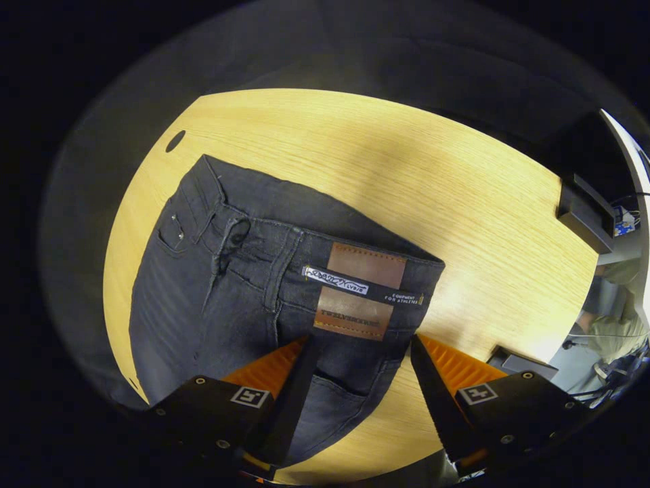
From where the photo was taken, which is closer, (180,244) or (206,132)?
(180,244)

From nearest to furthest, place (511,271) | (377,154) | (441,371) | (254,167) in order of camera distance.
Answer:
(441,371)
(511,271)
(377,154)
(254,167)

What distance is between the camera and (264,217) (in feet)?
0.62

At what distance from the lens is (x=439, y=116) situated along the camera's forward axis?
169mm

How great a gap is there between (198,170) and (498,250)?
0.35 meters

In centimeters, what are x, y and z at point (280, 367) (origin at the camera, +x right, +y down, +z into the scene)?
(-2.7, 7.7, 10.1)

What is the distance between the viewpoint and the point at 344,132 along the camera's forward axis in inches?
7.68

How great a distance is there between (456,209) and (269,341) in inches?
7.65

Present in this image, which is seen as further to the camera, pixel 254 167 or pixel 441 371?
pixel 254 167

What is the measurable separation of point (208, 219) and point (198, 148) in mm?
172

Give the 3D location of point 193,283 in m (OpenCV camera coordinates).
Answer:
(-0.145, 0.047, 0.203)

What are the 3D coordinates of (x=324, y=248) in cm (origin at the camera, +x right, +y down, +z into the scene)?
(0.0, 0.3, 15.1)

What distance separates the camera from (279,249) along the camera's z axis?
17.0 cm

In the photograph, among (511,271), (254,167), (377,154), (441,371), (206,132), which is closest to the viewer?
(441,371)

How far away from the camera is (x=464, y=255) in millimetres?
138

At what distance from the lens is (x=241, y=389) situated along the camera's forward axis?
6.8 cm

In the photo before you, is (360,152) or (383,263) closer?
(383,263)

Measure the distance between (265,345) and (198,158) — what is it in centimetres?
29.8

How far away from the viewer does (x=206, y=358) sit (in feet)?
0.57

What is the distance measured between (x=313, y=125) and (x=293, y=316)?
0.22 m

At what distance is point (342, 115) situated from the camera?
0.20 m

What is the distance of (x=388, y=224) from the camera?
0.531 feet

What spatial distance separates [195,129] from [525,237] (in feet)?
1.67
